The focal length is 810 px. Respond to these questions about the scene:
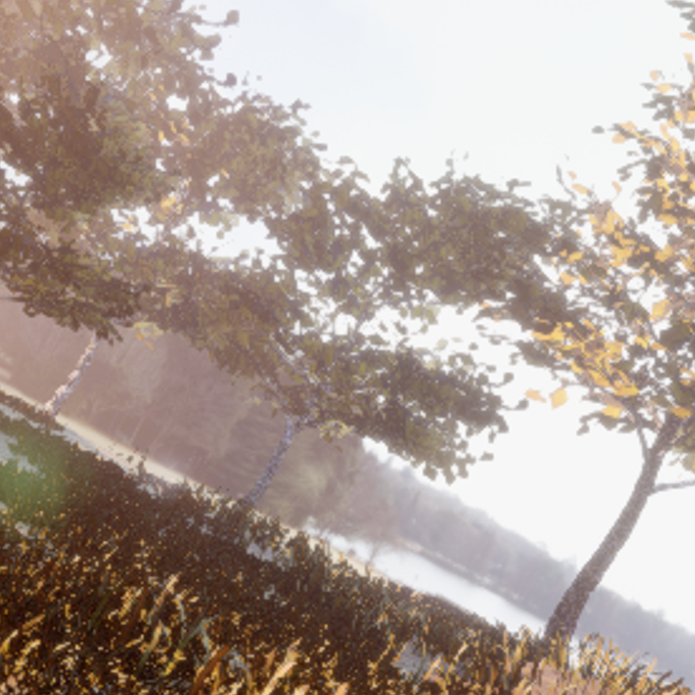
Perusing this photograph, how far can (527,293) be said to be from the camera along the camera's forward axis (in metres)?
33.7

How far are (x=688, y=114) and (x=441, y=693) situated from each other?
101 feet

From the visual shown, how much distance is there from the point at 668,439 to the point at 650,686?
19.8 m

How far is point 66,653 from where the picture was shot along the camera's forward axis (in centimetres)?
790

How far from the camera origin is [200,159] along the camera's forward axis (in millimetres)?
41522

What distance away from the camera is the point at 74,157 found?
64.8 feet

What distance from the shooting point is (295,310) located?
33.3m

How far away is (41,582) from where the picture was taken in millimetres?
8904

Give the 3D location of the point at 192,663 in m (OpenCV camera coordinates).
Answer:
(-1.98, 4.03, 9.60)

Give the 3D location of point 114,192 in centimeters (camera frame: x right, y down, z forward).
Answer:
(-590, -374, 2036)

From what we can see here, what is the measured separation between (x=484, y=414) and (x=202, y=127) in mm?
19873

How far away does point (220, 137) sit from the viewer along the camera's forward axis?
42.5m

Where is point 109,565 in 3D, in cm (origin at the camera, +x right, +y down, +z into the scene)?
(-369, 337, 1173)

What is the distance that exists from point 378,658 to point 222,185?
31759 mm

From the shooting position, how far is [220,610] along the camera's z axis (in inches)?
476

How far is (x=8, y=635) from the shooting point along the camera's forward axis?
7489mm
